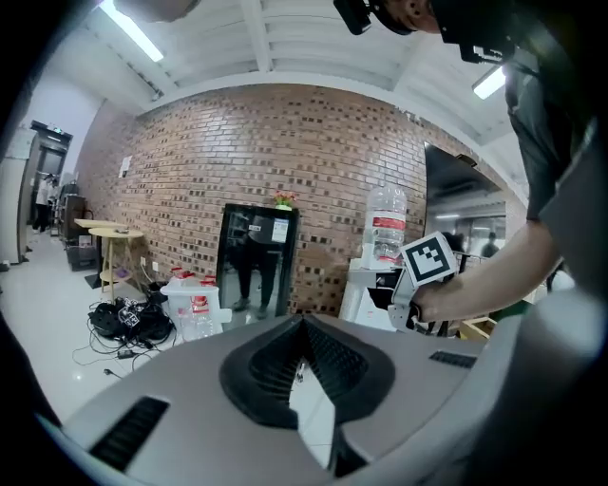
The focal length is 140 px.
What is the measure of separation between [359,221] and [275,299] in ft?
2.95

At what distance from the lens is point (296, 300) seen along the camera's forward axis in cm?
118.8

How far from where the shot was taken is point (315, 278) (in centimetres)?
118.2

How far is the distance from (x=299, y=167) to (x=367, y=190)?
2.021 feet

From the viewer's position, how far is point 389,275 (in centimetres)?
21.0

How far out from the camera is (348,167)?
1.15m

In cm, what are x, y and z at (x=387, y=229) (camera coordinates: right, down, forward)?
(48.9, -6.3, 79.3)

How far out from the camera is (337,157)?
1140mm

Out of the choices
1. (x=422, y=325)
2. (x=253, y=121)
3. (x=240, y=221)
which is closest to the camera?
(x=422, y=325)

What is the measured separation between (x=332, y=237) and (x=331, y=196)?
13.82 inches

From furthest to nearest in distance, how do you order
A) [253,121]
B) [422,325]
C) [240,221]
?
[253,121], [240,221], [422,325]

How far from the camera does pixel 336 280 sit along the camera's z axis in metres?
1.19

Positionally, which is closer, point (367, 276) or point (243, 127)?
point (367, 276)

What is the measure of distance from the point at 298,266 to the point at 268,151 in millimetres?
1048

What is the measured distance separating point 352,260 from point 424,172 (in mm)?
1232

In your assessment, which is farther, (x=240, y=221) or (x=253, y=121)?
(x=253, y=121)

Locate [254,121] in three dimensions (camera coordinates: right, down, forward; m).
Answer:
(-0.506, -1.160, 1.112)

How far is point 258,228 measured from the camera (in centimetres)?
71.7

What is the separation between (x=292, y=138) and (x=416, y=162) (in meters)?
1.27

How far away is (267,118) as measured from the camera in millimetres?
1112

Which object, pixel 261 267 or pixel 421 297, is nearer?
pixel 421 297

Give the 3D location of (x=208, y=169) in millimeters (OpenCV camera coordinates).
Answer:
(-932, -673, 1130)

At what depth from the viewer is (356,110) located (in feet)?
3.67
